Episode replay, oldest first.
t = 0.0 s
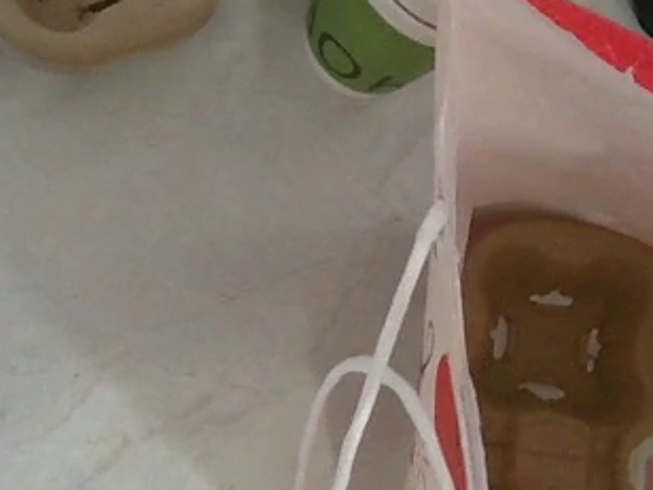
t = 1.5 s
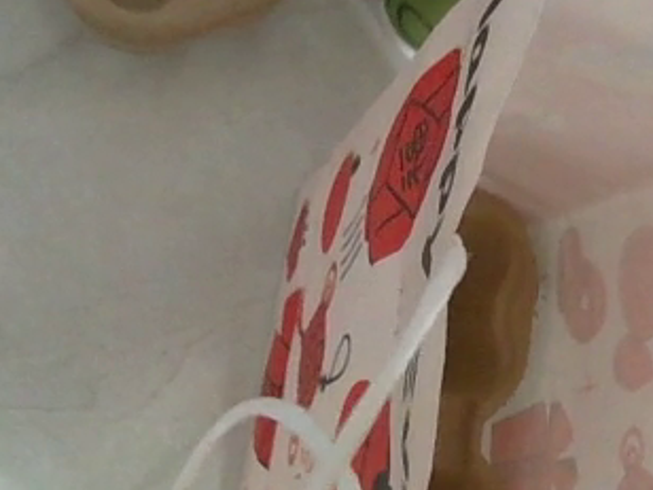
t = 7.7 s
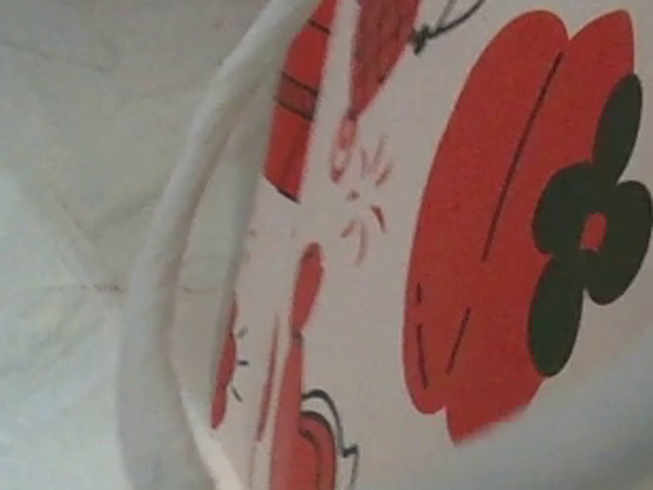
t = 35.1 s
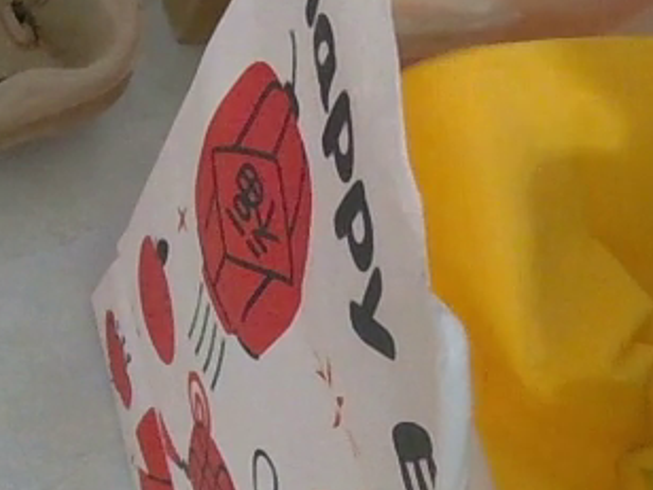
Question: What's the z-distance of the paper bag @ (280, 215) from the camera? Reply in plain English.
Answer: The camera is 14.5 centimeters from the paper bag @ (280, 215).

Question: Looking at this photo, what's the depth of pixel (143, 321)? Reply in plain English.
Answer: Maybe 26.0 centimeters.

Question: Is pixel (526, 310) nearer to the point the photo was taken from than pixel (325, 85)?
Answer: Nope

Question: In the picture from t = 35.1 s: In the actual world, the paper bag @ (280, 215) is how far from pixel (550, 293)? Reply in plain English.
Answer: The distance is about 5.7 centimeters.

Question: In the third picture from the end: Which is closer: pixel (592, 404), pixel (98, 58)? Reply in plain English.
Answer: Pixel (592, 404) is the nearer one.

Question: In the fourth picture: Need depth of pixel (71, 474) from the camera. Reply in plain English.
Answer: Pixel (71, 474) sits about 31.4 centimeters away.

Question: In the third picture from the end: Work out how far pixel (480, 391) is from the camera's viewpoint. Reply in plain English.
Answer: Somewhere near 36.8 centimeters.

